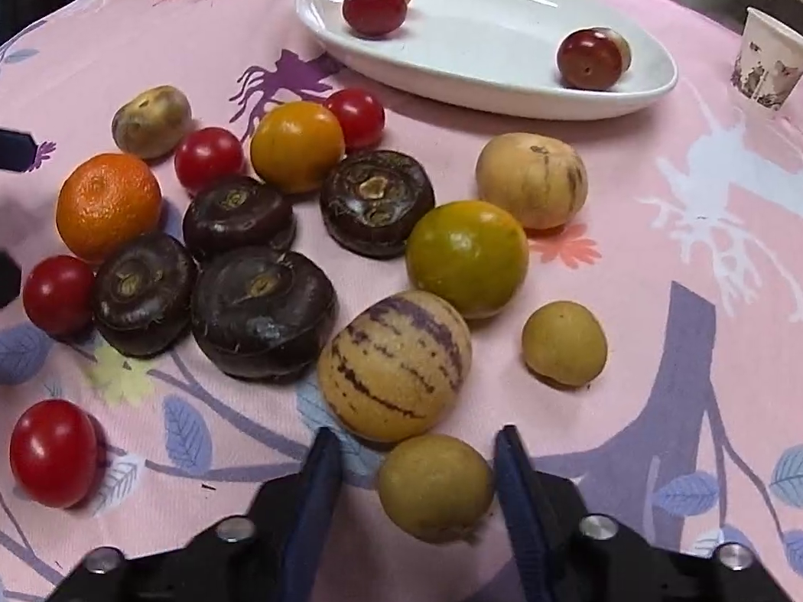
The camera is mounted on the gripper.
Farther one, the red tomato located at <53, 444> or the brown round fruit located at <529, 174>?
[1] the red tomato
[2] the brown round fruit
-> 2
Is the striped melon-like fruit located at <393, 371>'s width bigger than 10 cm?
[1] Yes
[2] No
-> 2
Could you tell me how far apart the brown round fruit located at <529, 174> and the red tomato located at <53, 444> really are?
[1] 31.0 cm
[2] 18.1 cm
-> 2
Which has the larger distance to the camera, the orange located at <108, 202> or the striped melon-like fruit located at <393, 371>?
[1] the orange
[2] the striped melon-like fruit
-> 1
